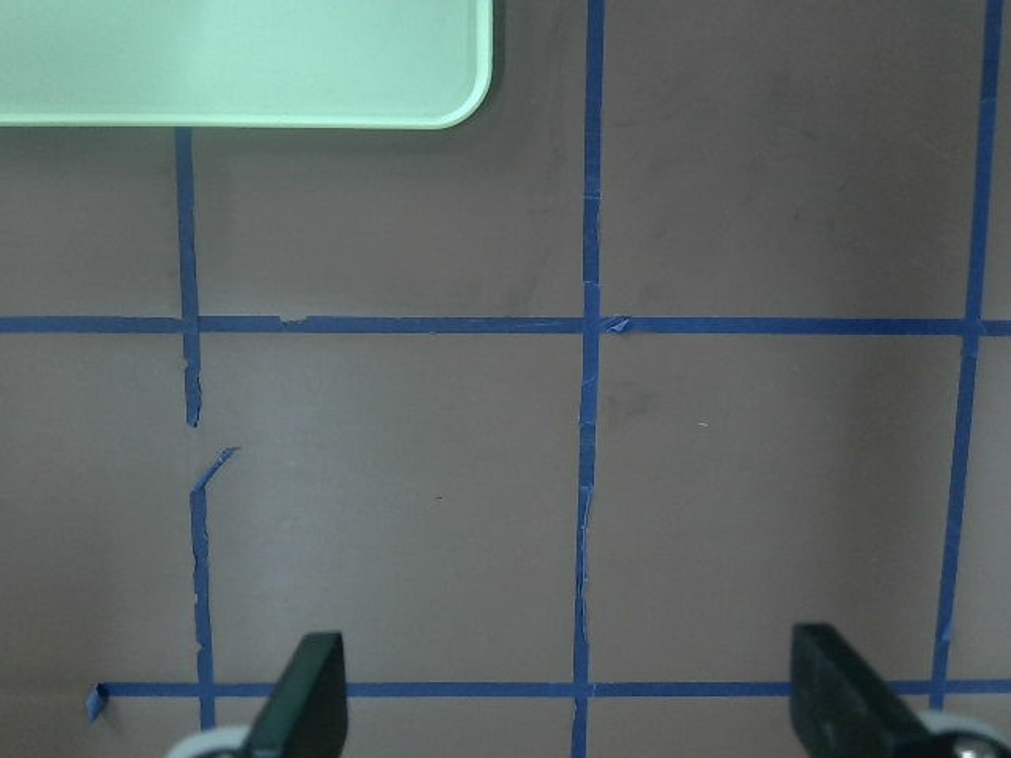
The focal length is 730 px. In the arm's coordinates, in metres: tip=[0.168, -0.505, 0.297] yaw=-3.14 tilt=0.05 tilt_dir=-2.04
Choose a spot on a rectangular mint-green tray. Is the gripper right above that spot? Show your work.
Rectangular mint-green tray: at (359, 63)
Spot straight below the gripper: (522, 445)
Gap right in the image ≈ -0.089 m
Gap up in the image ≈ 0.226 m
Image right, in the arm's axes = (cos(yaw), sin(yaw)) = (cos(-3.14), sin(-3.14)) = (-1.000, -0.002)
Image up, in the arm's axes = (-sin(yaw), cos(yaw)) = (0.002, -1.000)
Move = gap right × image right + gap up × image up = -0.089 × (-1.000, -0.002) + 0.226 × (0.002, -1.000) = (0.089, -0.226) m
Target = tip + move = (0.168, -0.505) + (0.089, -0.226) = (0.257, -0.731) m
Distance to move = √(0.089² + (-0.226)²) = 0.243 m
Lined up (within 0.02 m)? 0.243 ≥ 0.02, so no
